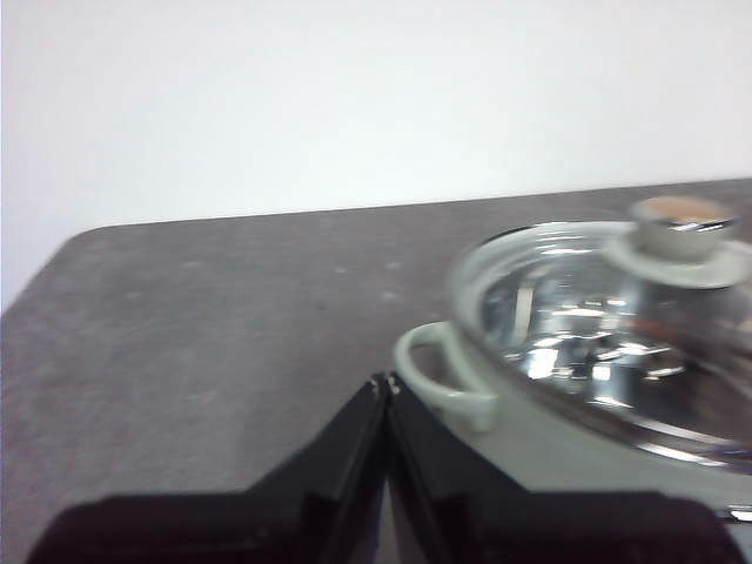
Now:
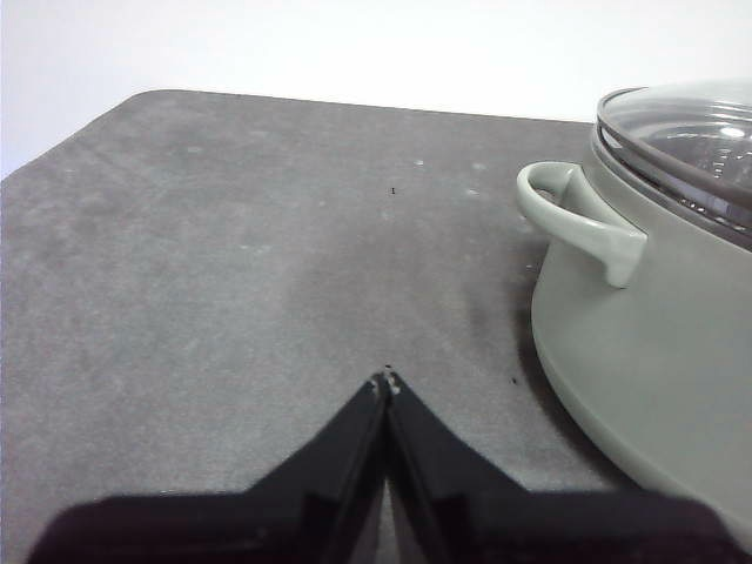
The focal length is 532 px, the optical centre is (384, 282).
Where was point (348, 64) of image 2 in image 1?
[264, 182]
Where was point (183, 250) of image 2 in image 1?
[138, 412]
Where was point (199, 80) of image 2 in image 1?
[127, 215]
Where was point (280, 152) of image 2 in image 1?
[213, 282]
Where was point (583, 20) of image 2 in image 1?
[462, 119]
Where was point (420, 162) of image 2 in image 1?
[341, 270]
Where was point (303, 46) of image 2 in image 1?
[221, 173]
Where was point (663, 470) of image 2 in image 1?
out of view
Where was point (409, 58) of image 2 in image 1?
[318, 169]
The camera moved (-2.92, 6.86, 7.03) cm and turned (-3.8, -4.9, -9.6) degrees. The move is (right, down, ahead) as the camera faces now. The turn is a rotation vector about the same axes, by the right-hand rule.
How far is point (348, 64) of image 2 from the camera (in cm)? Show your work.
In image 1: (264, 182)
Lens distortion: small
With the camera's turn undone = (264, 182) rotated by (3.8, 4.9, 9.6) degrees = (331, 132)
Shift in y = 132 - 64 = 68 px
Pixels from centre = 132 - 282 = -150 px
Depth = (focal length * move down - pixels from centre * move ahead) / shift = (532 * 6.86 - (-150) * 7.03) / 68 = (3649.52 - (-1054.5)) / 68 = 4704.02 / 68 = 69.2 cm
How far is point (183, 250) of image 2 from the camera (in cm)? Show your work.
In image 1: (138, 412)
Lens distortion: small
With the camera's turn undone = (138, 412) rotated by (3.8, 4.9, 9.6) degrees = (179, 334)
Shift in y = 334 - 250 = 84 px
Pixels from centre = 334 - 282 = 52 px
Depth = (focal length * move down - pixels from centre * move ahead) / shift = (532 * 6.86 - 52 * 7.03) / 84 = (3649.52 - 365.56) / 84 = 3283.96 / 84 = 39.1 cm
